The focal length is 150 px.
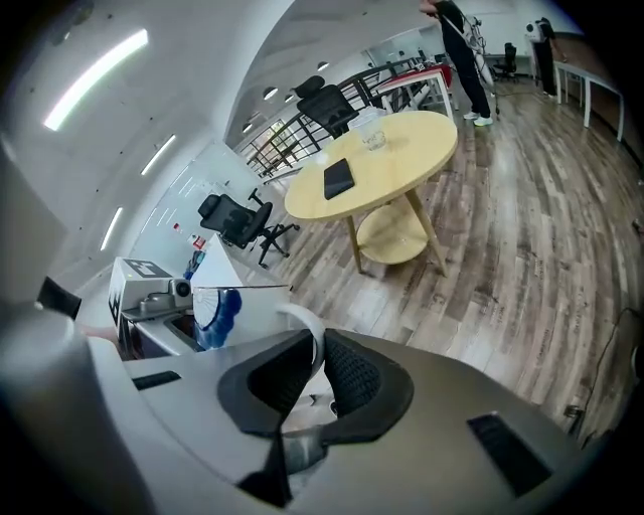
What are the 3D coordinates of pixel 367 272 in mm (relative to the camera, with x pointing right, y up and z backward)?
(334, -125, -1010)

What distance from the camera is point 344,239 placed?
4.273 feet

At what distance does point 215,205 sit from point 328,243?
158.1 cm

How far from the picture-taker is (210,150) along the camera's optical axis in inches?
150.27

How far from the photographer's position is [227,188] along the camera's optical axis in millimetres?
4554

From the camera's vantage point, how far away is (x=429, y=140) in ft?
0.83

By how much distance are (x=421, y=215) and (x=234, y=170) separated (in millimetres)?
5885

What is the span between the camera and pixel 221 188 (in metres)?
4.44

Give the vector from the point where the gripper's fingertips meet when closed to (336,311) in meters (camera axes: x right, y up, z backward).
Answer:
(0.126, -0.335, -0.880)

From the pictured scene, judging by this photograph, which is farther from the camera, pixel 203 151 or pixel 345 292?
pixel 203 151

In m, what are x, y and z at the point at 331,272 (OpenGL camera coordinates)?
(0.099, -0.144, -1.193)

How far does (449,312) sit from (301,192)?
88.4 centimetres

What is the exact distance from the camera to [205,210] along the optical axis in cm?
164.5

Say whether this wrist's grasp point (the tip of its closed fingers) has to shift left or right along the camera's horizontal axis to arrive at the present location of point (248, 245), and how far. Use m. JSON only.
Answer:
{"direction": "left", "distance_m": 1.294}

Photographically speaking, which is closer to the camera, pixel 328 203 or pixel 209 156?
pixel 328 203

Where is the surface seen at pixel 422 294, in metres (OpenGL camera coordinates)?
(0.568, -0.223, -0.731)

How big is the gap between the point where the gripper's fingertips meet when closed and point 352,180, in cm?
31.4

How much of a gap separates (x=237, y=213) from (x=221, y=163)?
4.11 meters

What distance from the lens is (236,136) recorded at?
15.780ft

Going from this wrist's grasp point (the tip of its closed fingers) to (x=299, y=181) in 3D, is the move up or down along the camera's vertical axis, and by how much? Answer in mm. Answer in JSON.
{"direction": "up", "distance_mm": 341}

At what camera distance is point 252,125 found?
4.96 metres

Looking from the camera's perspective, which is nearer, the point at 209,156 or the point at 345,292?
the point at 345,292

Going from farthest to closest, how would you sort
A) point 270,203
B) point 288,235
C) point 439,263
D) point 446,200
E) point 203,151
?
point 203,151, point 288,235, point 270,203, point 446,200, point 439,263

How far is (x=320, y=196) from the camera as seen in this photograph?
1.264ft

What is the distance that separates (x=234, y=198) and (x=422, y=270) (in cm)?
574.2

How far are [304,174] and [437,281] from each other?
87.1cm

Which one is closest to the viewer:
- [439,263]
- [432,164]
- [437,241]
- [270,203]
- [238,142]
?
[432,164]
